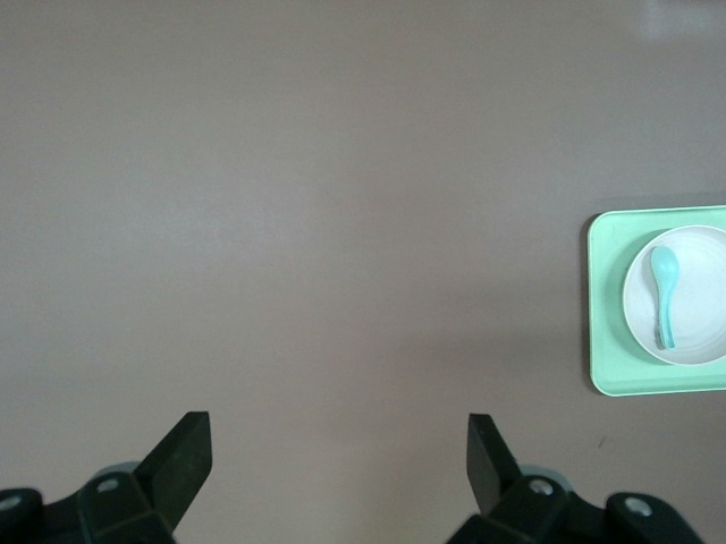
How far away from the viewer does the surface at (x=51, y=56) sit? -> ~23.3 inches
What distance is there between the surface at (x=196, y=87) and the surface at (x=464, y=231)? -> ~16.5 inches
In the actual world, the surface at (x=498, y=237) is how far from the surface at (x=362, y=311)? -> ~8.6 inches
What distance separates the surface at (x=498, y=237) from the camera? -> ~24.4 inches
